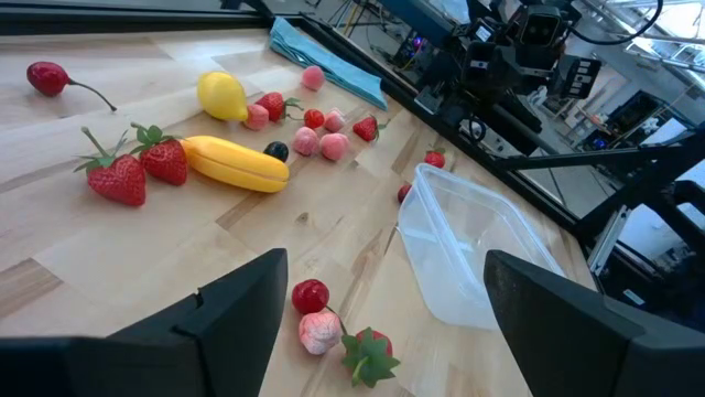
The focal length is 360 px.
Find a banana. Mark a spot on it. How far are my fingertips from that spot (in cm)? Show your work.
Where the fingertips would meet: pixel (388, 264), depth ~ 11.0 cm
Banana: pixel (224, 160), depth ~ 32.9 cm
Forward = object depth - fingertip depth = 32.9 - 11.0 = 21.9 cm
Right of the fingertips ~ -13.2 cm
Down from the fingertips ~ -5.7 cm
Distance = sqrt(forward**2 + right**2 + down**2) = sqrt(21.9**2 + (-13.2)**2 + (-5.7)**2) = 26.2 cm
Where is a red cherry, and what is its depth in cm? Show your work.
Pixel: (310, 293)
Opposite edges: (292, 296), (328, 296)
Span in the image = 328 - 292 = 36 px
Real span ~ 2.9 cm
Depth = focal length * real span / span in the image = 360 * 2.9 / 36 = 29.0 cm
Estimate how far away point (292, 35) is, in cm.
82.3
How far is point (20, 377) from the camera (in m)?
0.04
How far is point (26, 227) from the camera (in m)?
0.23
